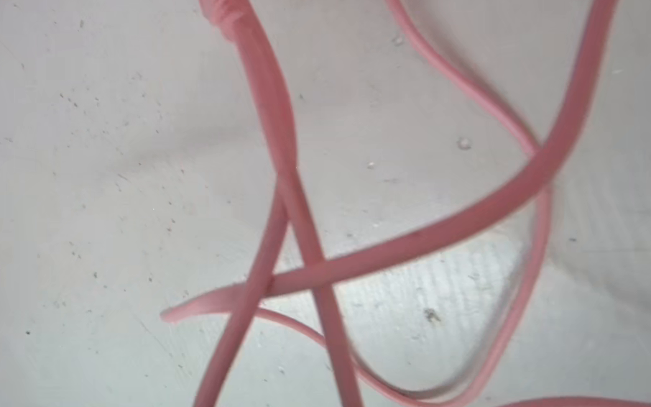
Input: Say whether the spot at pixel column 643, row 404 sits closer to the lens than the spot at pixel column 121, row 381 does.
A) Yes
B) No
Output: A
Input: is the spot at pixel column 85, row 354 further away than 0.2 m from cam
A) No
B) Yes
Output: B
Input: From this vantage point, how far off is the spot at pixel column 406, row 43?
A) 0.185 m
B) 0.820 m
C) 0.390 m
D) 1.726 m
Output: A
